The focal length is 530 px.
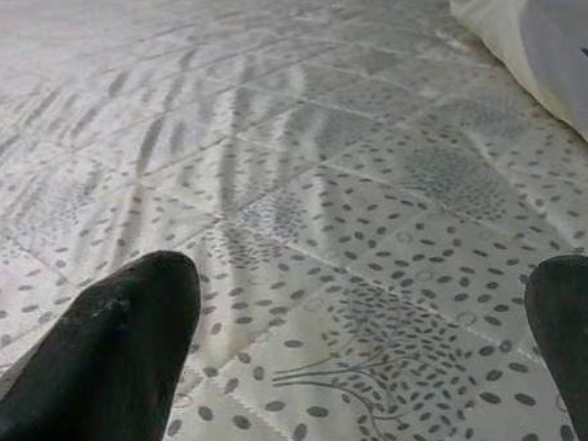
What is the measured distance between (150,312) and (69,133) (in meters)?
0.494

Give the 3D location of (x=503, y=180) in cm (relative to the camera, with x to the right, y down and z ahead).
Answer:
(15.9, -3.0, 39.2)

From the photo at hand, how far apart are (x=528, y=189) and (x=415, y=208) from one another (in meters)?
0.092

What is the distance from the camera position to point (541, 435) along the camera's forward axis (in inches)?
8.10

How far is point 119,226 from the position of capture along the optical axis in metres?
0.375

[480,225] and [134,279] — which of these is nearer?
[134,279]

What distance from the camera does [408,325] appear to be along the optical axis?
26.5cm

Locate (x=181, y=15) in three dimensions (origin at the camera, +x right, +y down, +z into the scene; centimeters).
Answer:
(-18.7, -34.5, 92.8)

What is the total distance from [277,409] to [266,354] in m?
0.033

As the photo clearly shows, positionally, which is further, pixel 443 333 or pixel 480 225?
pixel 480 225

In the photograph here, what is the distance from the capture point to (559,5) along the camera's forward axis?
0.426 m

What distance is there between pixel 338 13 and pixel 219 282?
658mm

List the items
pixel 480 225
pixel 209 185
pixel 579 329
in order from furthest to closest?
1. pixel 209 185
2. pixel 480 225
3. pixel 579 329

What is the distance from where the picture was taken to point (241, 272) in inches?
12.42

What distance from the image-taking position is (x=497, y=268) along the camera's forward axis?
0.982ft

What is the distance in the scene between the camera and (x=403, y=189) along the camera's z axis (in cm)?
38.2

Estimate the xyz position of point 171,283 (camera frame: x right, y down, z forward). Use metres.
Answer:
(-0.021, 0.011, 0.092)

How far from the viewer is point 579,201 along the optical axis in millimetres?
360

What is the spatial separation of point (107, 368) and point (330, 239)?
27.3 cm

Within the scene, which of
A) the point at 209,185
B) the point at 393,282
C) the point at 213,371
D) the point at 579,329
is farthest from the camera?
the point at 209,185

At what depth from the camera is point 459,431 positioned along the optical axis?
21.2 cm

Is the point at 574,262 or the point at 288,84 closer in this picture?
the point at 574,262

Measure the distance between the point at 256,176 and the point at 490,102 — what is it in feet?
0.844
